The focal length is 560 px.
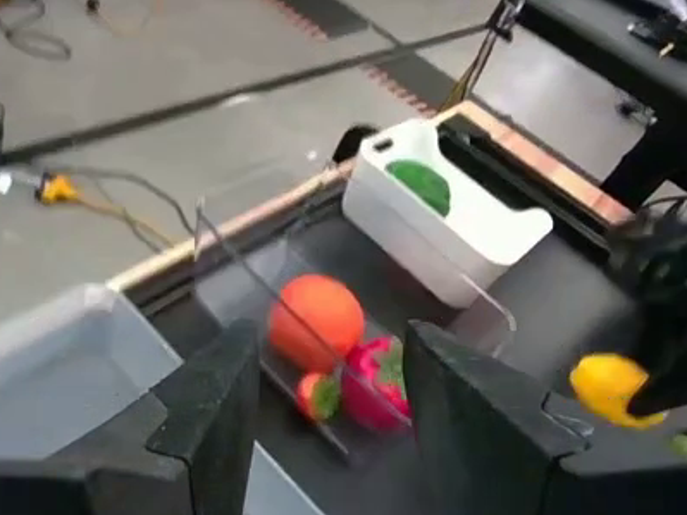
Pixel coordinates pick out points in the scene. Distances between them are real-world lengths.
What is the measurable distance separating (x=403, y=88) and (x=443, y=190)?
2436 mm

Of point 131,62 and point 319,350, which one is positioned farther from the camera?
point 131,62

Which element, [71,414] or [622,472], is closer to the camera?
[622,472]

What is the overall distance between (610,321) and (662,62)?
54.5 centimetres

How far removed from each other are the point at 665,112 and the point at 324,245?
0.709 m

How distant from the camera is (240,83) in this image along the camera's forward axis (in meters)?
2.405

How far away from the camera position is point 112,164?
69.93 inches

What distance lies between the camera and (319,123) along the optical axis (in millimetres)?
2397

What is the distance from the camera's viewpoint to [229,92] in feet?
7.641

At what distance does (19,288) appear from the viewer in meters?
1.342

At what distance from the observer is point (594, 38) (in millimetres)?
984

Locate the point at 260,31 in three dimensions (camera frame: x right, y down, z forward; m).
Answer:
(-0.428, -1.161, 2.812)

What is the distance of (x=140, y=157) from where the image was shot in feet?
6.058

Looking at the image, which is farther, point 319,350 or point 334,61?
point 334,61

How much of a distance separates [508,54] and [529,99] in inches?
21.30

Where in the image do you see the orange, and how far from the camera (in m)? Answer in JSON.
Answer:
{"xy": [315, 317], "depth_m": 0.426}

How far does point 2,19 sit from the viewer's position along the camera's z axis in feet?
6.918

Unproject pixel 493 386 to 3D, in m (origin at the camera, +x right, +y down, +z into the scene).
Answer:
(0.020, 0.018, 0.079)
